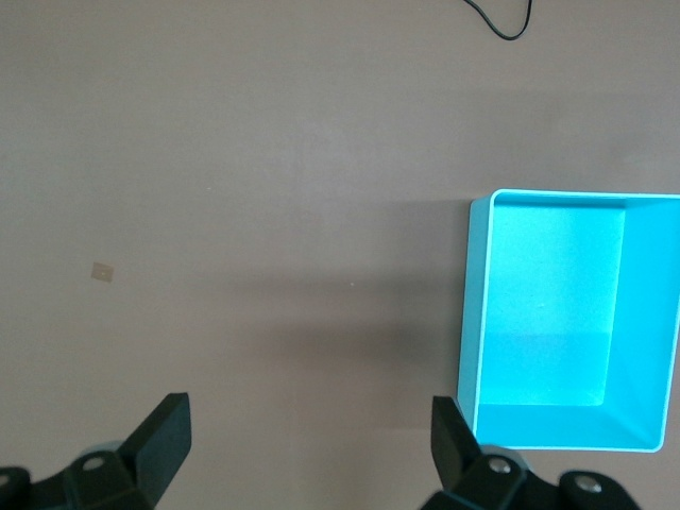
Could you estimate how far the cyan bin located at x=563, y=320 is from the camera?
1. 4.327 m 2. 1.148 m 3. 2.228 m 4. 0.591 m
4
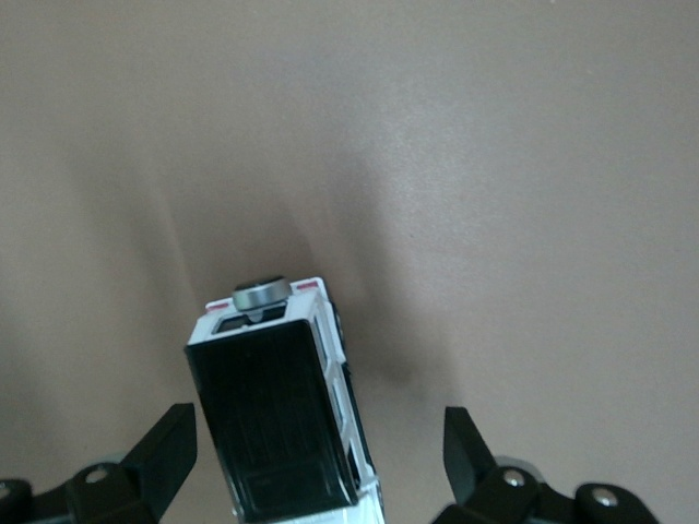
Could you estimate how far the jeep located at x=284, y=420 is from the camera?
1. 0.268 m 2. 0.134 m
2
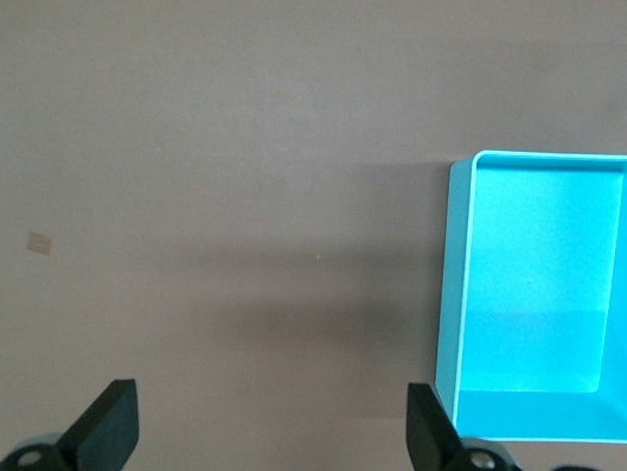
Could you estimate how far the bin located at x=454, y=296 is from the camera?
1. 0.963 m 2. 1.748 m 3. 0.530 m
3
